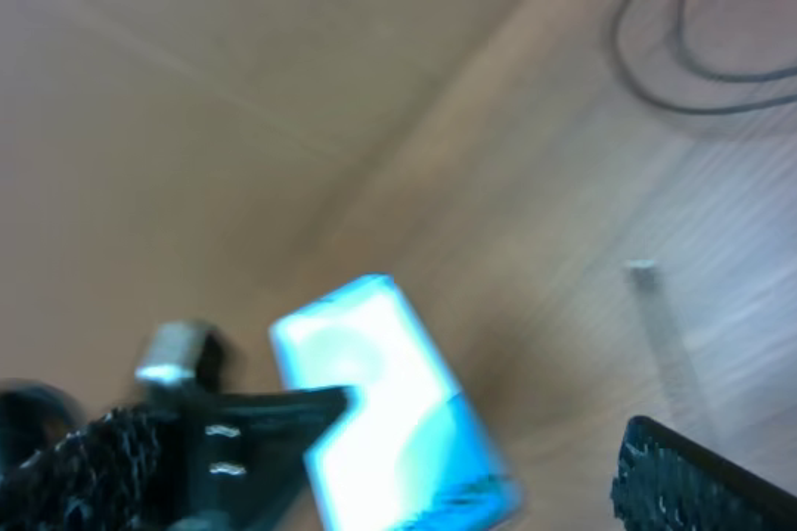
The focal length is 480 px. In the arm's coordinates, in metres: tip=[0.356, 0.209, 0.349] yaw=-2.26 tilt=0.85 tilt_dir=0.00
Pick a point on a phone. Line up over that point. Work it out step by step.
Phone: pixel (405, 466)
Where the gripper would land: (652, 377)
Error right in the image ~ -0.070 m
Error up in the image ~ -0.033 m
Image right, in the arm's axes = (cos(yaw), sin(yaw)) = (cos(-2.26), sin(-2.26)) = (-0.636, -0.772)
Image up, in the arm's axes = (-sin(yaw), cos(yaw)) = (0.772, -0.636)
Move = error right * image right + error up * image up = -0.070 * (-0.636, -0.772) + (-0.033) * (0.772, -0.636) = (0.019, 0.075) m
New position = tip + move = (0.356, 0.209) + (0.019, 0.075) = (0.375, 0.284) m
Distance to move = sqrt(0.019**2 + 0.075**2) = 0.077 m
Already lined up (within 0.02 m)? 0.077 >= 0.02, so no
